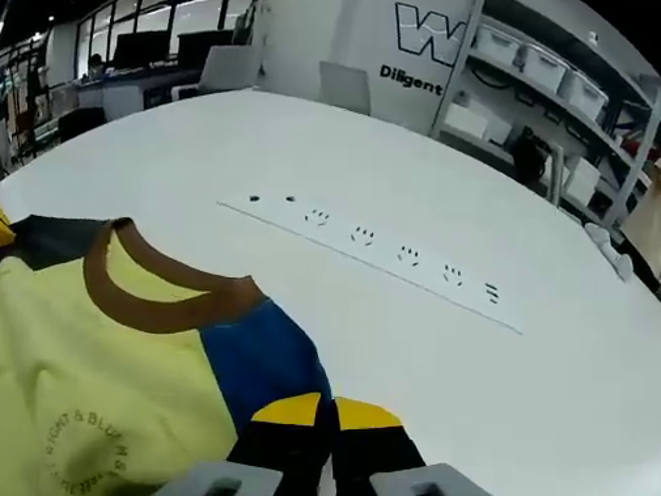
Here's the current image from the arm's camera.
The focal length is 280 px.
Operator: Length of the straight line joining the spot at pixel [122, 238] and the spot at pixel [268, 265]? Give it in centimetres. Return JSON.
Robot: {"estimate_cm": 11.7}
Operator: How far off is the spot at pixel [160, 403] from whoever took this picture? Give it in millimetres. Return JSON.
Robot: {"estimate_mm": 92}
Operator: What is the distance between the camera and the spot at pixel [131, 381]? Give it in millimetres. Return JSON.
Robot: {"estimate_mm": 95}
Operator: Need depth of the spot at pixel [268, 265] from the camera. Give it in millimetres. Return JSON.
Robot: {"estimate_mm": 184}
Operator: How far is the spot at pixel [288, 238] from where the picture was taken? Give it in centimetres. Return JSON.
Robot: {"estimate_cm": 21.1}
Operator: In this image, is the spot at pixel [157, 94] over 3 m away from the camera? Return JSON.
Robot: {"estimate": false}
